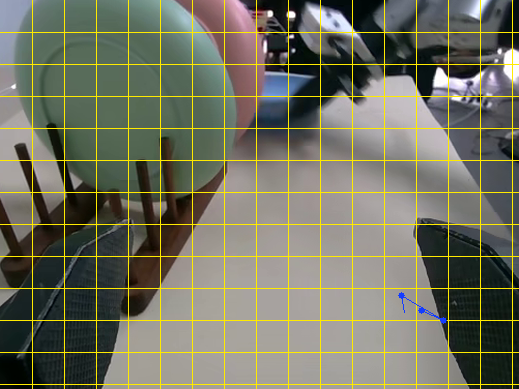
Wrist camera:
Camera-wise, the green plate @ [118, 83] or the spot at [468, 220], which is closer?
the green plate @ [118, 83]
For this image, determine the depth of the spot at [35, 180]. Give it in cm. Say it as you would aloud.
thirty centimetres
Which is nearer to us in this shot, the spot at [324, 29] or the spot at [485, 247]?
the spot at [485, 247]
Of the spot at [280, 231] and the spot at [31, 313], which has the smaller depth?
the spot at [31, 313]
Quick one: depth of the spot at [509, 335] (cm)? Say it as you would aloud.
seven centimetres
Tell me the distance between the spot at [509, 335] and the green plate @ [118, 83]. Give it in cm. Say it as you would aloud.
twenty-eight centimetres
